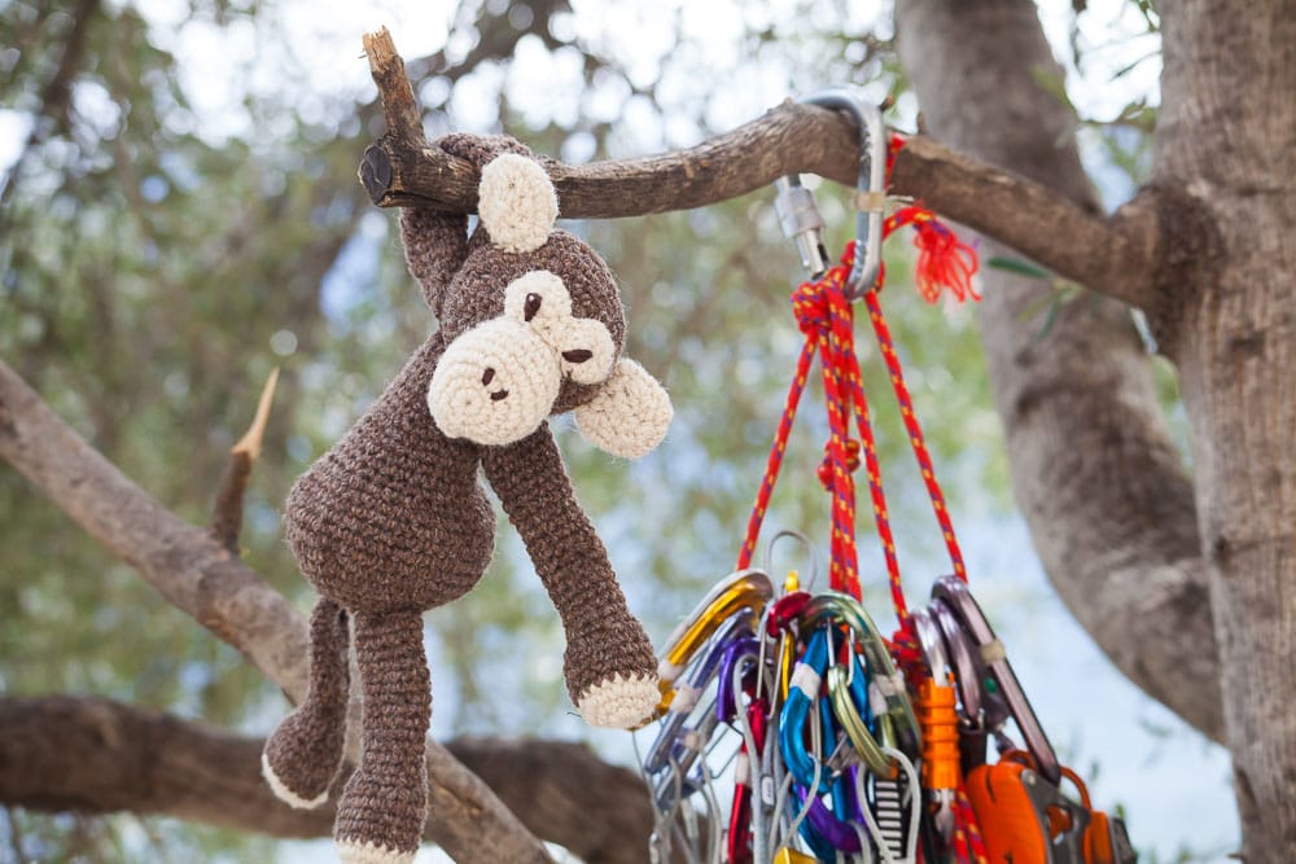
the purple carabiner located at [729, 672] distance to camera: 1.10 meters
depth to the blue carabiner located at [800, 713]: 1.05 meters
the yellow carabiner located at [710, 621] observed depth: 1.12 meters
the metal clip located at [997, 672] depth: 1.11 meters
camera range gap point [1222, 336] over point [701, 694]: 0.22 meters
